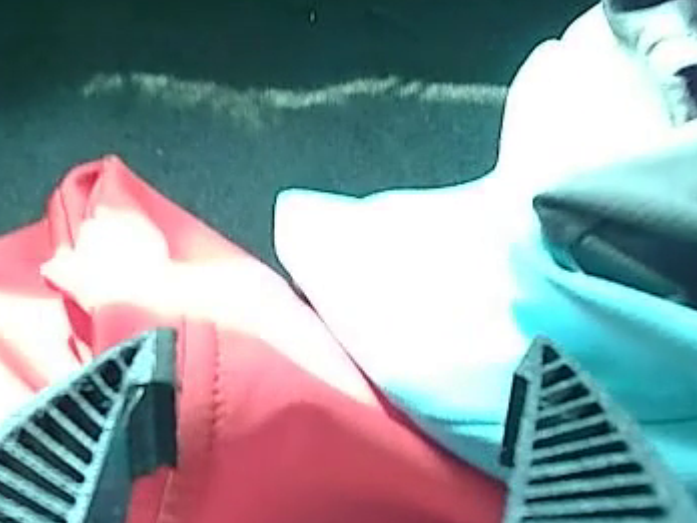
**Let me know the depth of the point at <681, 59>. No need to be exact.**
21 cm

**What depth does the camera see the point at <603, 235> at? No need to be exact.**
17 cm

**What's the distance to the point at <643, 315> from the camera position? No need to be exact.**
17 cm

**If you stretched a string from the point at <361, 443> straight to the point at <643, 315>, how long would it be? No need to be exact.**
6 cm

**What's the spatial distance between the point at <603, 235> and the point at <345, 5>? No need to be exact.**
20 cm

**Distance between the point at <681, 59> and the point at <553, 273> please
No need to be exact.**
7 cm

